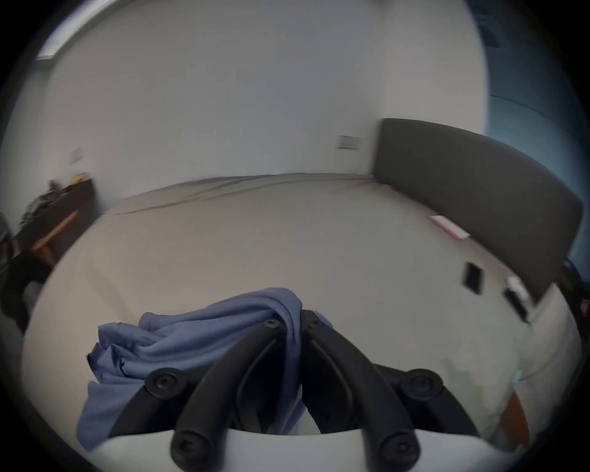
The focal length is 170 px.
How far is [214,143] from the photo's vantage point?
91.1 cm

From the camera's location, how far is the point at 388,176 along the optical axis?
1.113m

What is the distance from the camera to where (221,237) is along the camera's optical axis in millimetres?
496

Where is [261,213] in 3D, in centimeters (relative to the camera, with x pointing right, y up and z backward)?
(-12.4, 8.9, -64.0)

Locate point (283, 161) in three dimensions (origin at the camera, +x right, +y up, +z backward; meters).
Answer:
(-0.082, 0.511, -1.108)

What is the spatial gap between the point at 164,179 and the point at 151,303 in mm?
985

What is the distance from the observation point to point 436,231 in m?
0.599

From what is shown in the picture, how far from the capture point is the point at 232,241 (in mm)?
481

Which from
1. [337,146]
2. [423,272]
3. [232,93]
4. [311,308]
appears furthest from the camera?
[337,146]

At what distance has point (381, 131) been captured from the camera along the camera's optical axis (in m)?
1.067

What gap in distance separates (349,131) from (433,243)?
1.002 m

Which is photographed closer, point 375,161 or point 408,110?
point 408,110

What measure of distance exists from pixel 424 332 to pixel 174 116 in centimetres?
143.3

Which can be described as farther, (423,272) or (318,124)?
(318,124)

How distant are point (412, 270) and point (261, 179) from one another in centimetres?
93.4

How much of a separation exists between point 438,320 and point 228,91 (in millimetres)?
1360

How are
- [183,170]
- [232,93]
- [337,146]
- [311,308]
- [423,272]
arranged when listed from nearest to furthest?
[311,308] → [423,272] → [232,93] → [183,170] → [337,146]

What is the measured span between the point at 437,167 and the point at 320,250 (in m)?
0.880

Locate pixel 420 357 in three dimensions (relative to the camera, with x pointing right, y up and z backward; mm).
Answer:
(225, -217, -209)

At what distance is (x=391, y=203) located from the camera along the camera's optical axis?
81.3 cm

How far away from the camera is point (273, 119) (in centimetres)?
93.6

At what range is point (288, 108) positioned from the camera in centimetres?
92.2
